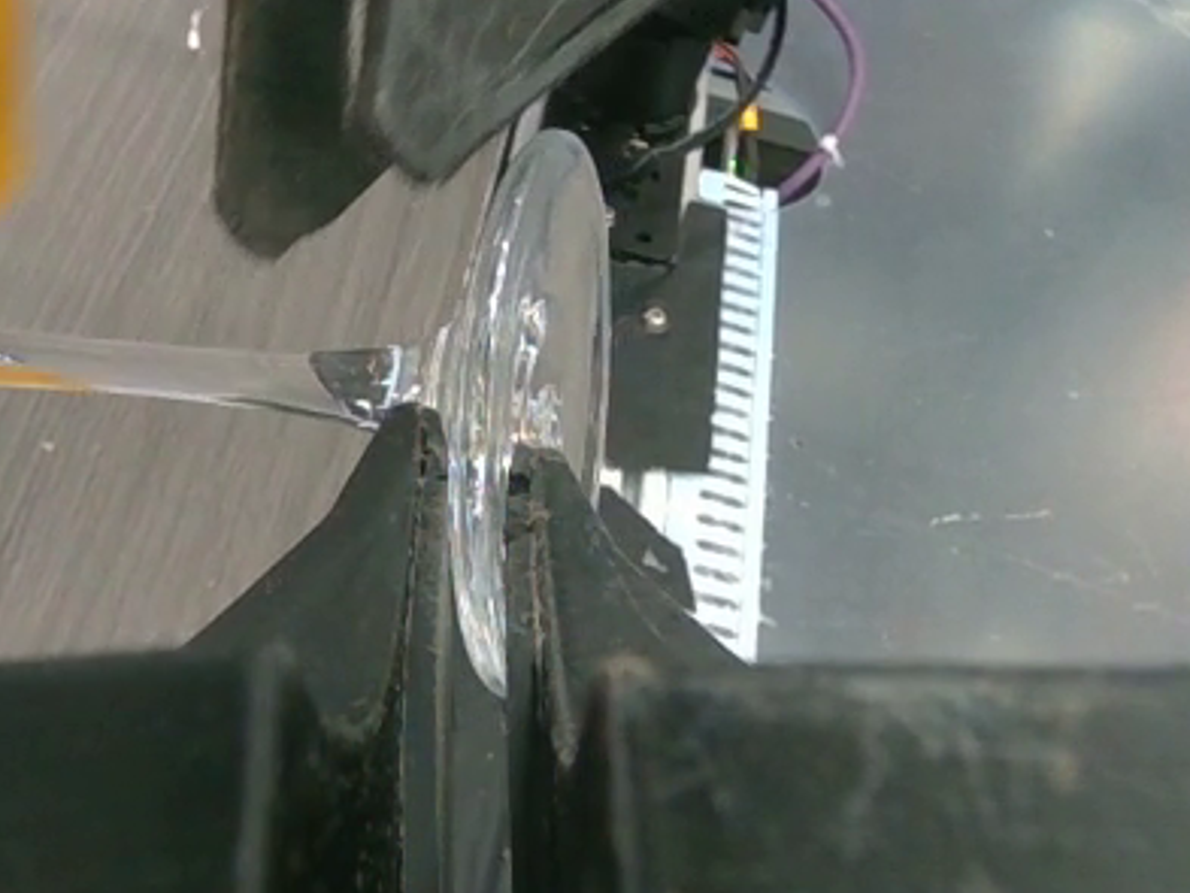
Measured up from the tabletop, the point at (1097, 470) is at zero inches.
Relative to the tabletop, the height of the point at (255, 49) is eleven inches.
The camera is seventeen inches above the tabletop.
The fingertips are twelve inches off the tabletop.
